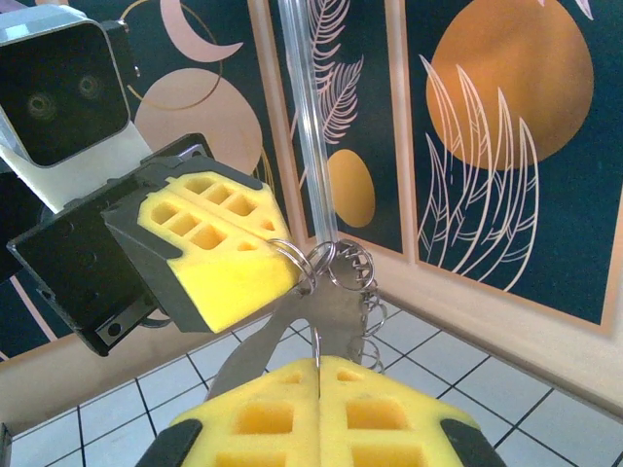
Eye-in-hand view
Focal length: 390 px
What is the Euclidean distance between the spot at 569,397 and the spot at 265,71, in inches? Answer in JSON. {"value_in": 30.5}
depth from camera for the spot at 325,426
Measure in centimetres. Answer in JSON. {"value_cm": 6.2}
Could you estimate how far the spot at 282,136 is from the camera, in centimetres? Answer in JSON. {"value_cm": 85.0}
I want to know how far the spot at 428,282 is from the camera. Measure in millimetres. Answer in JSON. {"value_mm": 747}
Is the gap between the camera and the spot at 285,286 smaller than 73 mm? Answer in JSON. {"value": false}
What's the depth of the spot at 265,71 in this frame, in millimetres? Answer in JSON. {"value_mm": 792}
